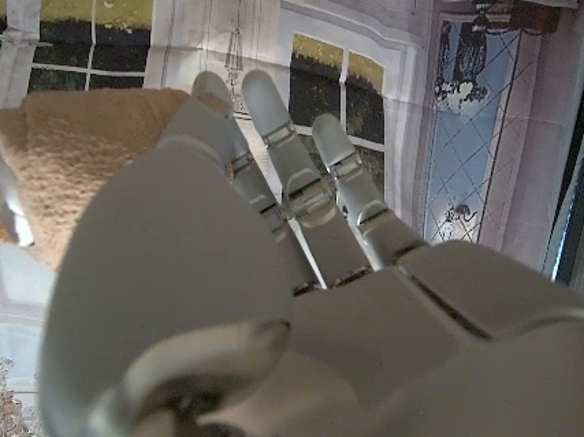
how far away is pixel column 263, row 85 from the camera in this shot
Looks like 13.3 centimetres.

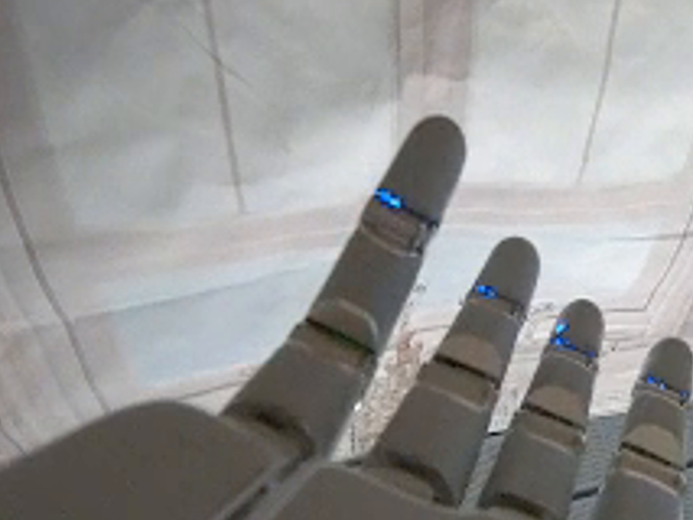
how far away is pixel column 34, row 320 from the camera in this shot
Looks like 45.1 centimetres.

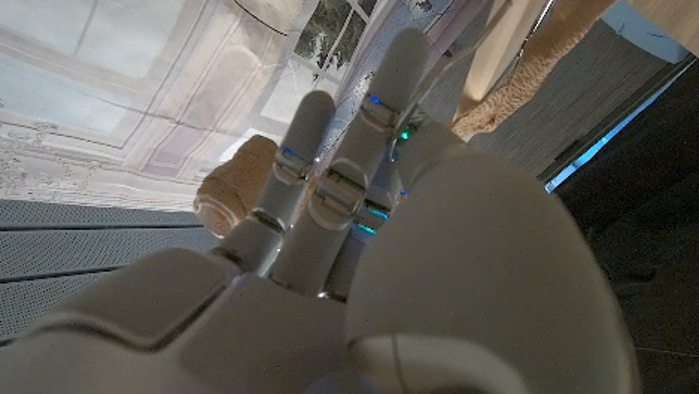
how far away is pixel column 66, row 233 from the camera in this shot
Looks like 126.1 centimetres.

